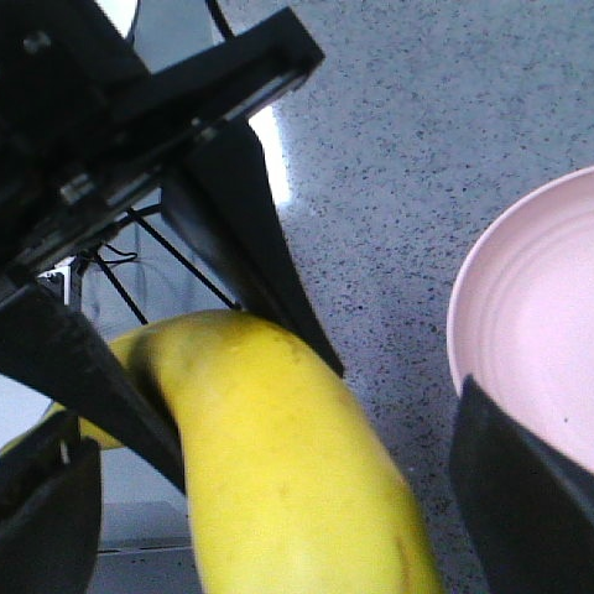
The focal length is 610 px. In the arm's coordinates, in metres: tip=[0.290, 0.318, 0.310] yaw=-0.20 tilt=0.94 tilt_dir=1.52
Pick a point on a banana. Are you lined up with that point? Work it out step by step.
Banana: pixel (305, 507)
Spot straight below the gripper: (273, 450)
Gap right in the picture: about 0.008 m
Gap up in the picture: about -0.015 m
Picture right, in the arm's axes = (cos(yaw), sin(yaw)) = (cos(-0.20), sin(-0.20)) = (0.980, -0.199)
Picture up, in the arm's axes = (-sin(yaw), cos(yaw)) = (0.199, 0.980)
Move = gap right * picture right + gap up * picture up = 0.008 * (0.980, -0.199) + (-0.015) * (0.199, 0.980) = (0.005, -0.016) m
Target = tip + move = (0.290, 0.318) + (0.005, -0.016) = (0.295, 0.302) m
Distance to move = sqrt(0.005^2 + (-0.016)^2) = 0.017 m
Lined up (within 0.02 m)? 0.017 < 0.02, so yes
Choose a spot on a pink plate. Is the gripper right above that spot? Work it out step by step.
Pink plate: pixel (552, 324)
Spot straight below the gripper: (273, 450)
Gap right in the picture: about 0.105 m
Gap up in the picture: about 0.108 m
Picture right, in the arm's axes = (cos(yaw), sin(yaw)) = (cos(-0.20), sin(-0.20)) = (0.980, -0.199)
Picture up, in the arm's axes = (-sin(yaw), cos(yaw)) = (0.199, 0.980)
Move = gap right * picture right + gap up * picture up = 0.105 * (0.980, -0.199) + 0.108 * (0.199, 0.980) = (0.124, 0.085) m
Target = tip + move = (0.290, 0.318) + (0.124, 0.085) = (0.414, 0.403) m
Distance to move = sqrt(0.124^2 + 0.085^2) = 0.150 m
Lined up (within 0.02 m)? 0.150 >= 0.02, so no
